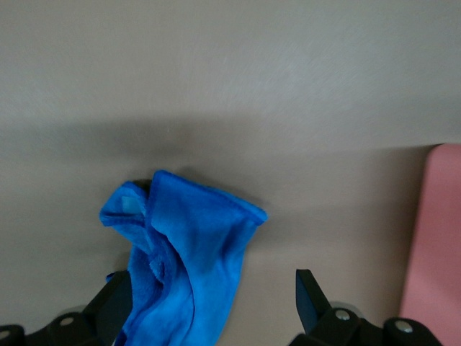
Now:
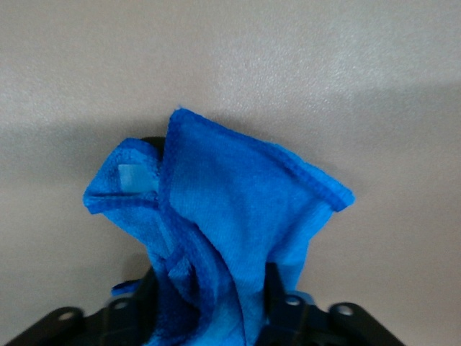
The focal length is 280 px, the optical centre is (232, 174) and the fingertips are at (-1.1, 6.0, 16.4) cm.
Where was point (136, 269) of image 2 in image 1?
[123, 263]
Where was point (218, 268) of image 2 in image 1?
[177, 263]
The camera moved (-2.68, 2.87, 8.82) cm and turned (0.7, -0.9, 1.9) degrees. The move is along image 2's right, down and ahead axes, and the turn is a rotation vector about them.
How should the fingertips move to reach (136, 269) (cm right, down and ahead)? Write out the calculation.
In image 1: (123, 263)
Lens distortion: small
Without the rotation = (123, 263) rotated by (-0.7, 0.9, -1.9) degrees = (131, 270)
Disparity in x = 131 - 136 = -5 px, too small to triangulate
Depth by eye ~ 14.9 cm
Right of the camera = (x - centre x) * depth / focal length = (136 - 232) * 14.9 / 280 = -5.1 cm
Down from the camera = (y - centre y) * depth / focal length = (269 - 174) * 14.9 / 280 = 5.1 cm
Offset = (right, down, depth) - fingertips = (-5.1, 5.1, 14.9) - (-1.1, 6.0, 16.4) = (-4.0, -0.9, -1.5) cm
If I closed now, would that point be between the fingertips? maybe
